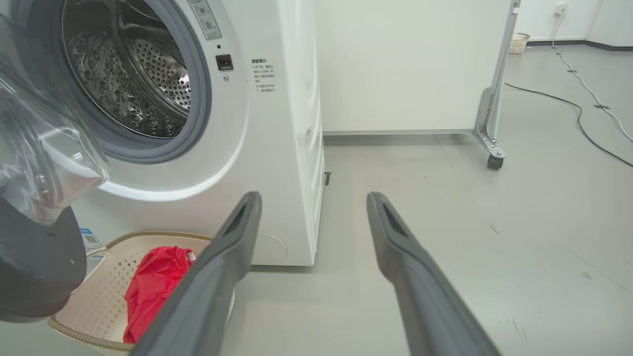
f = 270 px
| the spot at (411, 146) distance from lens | 107.0cm. |
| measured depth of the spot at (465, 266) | 59.4cm. |
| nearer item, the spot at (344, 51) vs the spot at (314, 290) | The spot at (314, 290). |
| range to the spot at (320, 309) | 52.1cm. |
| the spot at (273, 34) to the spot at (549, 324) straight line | 66.0cm. |
